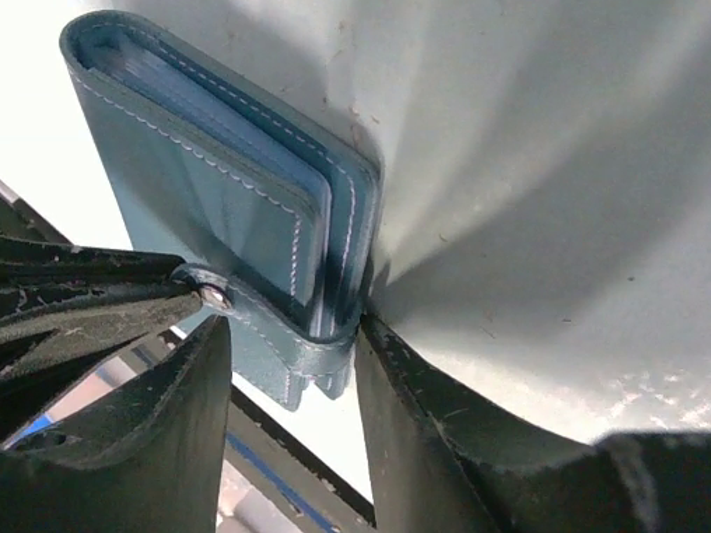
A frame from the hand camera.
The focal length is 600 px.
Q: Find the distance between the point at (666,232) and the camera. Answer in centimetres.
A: Roughly 8.1 centimetres from the viewpoint.
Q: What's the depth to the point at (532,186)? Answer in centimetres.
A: 8.9 centimetres from the camera.
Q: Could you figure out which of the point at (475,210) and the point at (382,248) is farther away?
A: The point at (382,248), I'd say.
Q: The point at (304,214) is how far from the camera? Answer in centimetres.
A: Roughly 10.6 centimetres from the viewpoint.
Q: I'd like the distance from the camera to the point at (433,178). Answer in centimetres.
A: The point at (433,178) sits about 10.1 centimetres away.
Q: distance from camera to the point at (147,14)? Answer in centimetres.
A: Roughly 12.4 centimetres from the viewpoint.
